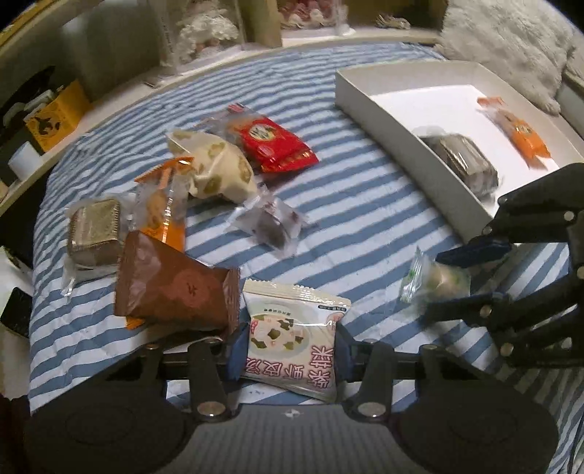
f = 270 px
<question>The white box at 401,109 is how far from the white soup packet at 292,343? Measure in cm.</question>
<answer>31.9</answer>
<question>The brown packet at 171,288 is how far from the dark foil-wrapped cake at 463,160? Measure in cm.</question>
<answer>26.1</answer>
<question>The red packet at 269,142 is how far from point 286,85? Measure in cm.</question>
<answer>16.1</answer>
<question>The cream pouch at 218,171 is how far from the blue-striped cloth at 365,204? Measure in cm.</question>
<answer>12.4</answer>
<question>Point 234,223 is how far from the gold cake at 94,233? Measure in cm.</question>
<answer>11.9</answer>
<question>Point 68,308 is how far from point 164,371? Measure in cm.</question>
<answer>16.9</answer>
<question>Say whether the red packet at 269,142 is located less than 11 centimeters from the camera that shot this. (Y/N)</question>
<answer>N</answer>
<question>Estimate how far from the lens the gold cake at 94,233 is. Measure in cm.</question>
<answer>17.8</answer>
